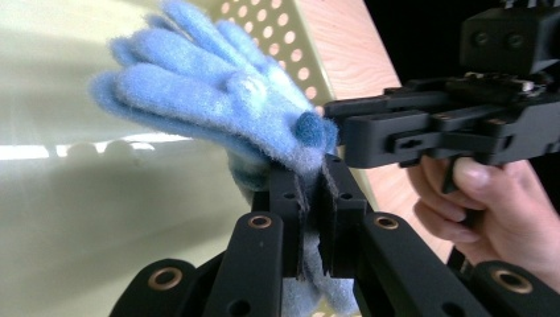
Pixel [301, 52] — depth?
21 cm.
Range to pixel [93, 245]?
14 cm.
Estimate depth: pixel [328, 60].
41 cm.
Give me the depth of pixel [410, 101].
17 cm.
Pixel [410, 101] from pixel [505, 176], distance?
7 cm.
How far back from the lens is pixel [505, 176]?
16 cm.
